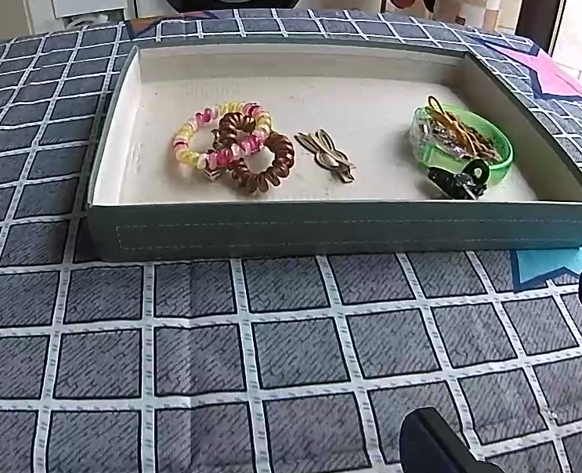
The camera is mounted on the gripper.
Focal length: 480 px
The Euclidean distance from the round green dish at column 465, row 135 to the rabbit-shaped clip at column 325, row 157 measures 3.6 inches.
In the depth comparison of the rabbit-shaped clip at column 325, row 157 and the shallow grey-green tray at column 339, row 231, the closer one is the shallow grey-green tray.
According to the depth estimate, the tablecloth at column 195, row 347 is 8.0 inches from the camera.
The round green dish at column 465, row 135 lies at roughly 11.5 inches from the camera.
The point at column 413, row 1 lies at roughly 48.7 inches from the camera.
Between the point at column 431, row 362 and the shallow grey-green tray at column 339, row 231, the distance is 3.0 inches.
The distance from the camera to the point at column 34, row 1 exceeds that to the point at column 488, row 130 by 29.4 inches.
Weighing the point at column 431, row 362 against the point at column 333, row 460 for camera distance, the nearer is the point at column 333, row 460.
